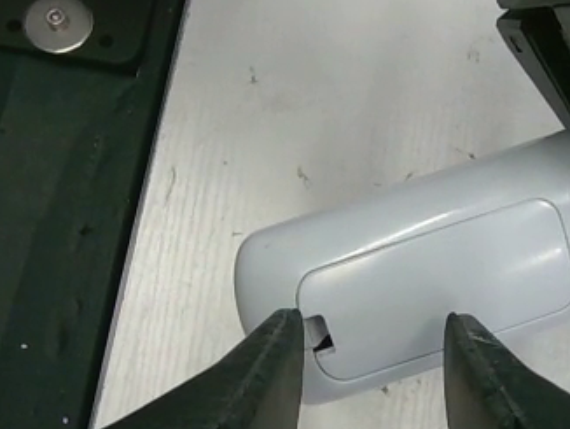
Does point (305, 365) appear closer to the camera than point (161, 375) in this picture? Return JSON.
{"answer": true}
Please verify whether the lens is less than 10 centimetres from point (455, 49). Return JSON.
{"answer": false}
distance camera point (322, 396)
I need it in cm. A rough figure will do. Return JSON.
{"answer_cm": 16}
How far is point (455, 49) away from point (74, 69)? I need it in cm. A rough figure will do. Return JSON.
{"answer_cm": 18}
